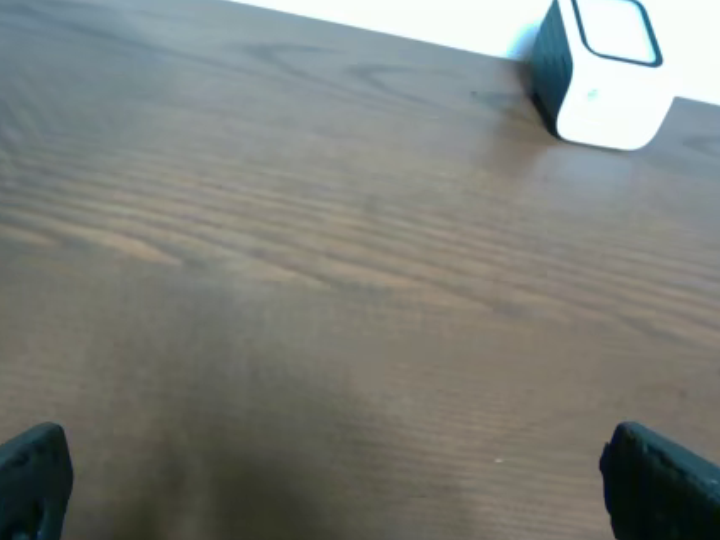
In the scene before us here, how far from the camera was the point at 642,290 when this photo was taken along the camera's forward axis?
13.38 inches

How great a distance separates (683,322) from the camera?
1.076 feet

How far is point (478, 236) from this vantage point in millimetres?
341

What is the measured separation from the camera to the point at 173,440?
0.682ft

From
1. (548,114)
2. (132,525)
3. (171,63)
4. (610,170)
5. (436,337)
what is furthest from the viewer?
(548,114)

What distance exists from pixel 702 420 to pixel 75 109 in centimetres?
39.6

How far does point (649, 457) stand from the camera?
0.278 ft

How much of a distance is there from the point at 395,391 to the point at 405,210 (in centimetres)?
13.1

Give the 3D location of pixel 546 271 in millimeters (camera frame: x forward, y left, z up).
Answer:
(332, -110, -1)

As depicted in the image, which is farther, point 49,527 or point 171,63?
point 171,63

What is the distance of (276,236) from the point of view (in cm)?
30.0

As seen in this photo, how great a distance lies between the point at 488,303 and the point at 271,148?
17.0 centimetres

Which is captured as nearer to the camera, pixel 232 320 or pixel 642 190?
pixel 232 320

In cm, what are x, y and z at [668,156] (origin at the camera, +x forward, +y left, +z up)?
(47.9, -26.4, 9.7)

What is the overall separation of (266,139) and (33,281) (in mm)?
174

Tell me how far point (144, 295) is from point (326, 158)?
0.526ft

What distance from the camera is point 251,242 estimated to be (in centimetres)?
29.2

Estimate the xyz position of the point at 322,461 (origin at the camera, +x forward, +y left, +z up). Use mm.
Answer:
(217, 15, -75)

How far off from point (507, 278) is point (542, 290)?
0.021 meters

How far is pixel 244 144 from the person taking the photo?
353 mm

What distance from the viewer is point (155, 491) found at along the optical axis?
0.635 feet

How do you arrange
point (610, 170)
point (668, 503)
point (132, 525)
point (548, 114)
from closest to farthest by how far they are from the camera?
point (668, 503), point (132, 525), point (610, 170), point (548, 114)

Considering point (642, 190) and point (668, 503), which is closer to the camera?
point (668, 503)
